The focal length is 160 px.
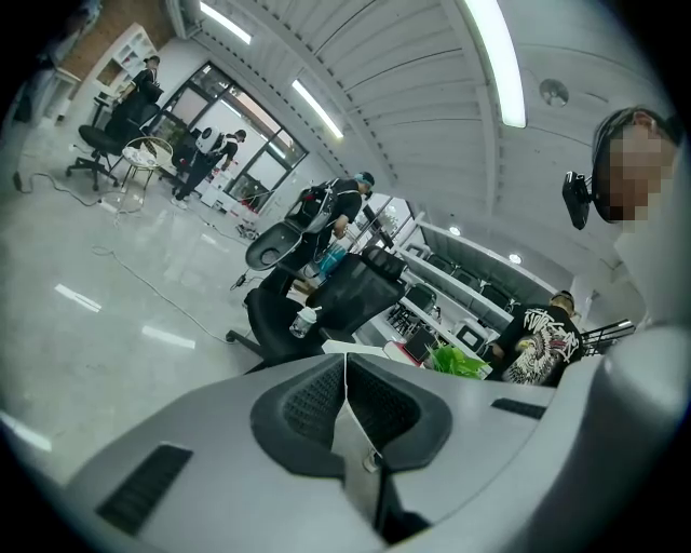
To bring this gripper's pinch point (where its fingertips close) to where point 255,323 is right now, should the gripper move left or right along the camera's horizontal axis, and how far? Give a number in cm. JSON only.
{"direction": "left", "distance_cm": 45.3}

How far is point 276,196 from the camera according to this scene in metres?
3.90

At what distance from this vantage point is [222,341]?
958mm

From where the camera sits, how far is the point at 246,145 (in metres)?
3.13

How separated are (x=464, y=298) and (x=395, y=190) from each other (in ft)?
9.03

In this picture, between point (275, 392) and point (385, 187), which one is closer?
point (275, 392)

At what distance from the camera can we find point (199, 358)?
729 mm

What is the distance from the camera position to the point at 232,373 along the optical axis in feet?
2.69

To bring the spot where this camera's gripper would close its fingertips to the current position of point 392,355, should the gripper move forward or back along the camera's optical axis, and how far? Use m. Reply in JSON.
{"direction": "forward", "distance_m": 0.454}

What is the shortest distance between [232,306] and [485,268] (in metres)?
2.71

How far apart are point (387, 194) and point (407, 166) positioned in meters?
1.05

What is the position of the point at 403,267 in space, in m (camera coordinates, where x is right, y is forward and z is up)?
(0.400, 1.058, 0.044)

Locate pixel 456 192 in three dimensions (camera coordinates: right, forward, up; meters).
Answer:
(1.907, 2.287, 1.377)

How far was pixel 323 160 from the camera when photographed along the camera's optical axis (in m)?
4.24

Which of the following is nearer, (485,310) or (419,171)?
(485,310)

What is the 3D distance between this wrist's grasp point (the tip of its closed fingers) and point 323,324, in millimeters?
1021

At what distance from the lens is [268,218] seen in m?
3.81

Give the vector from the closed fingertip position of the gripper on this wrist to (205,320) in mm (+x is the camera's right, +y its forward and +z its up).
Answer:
(-1042, 883, -295)

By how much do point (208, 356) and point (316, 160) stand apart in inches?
200.10

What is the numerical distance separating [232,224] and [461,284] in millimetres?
4360

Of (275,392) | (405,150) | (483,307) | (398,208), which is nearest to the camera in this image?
(275,392)

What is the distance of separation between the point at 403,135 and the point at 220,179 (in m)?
3.80

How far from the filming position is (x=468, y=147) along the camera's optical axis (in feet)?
4.73

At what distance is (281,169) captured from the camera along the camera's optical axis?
12.757ft

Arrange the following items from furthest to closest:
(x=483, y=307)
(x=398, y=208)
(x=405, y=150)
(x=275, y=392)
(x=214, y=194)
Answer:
(x=398, y=208) > (x=214, y=194) > (x=405, y=150) > (x=483, y=307) > (x=275, y=392)

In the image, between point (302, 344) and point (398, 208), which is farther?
point (398, 208)

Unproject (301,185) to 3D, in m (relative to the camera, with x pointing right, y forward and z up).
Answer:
(-1.073, 3.850, 2.288)
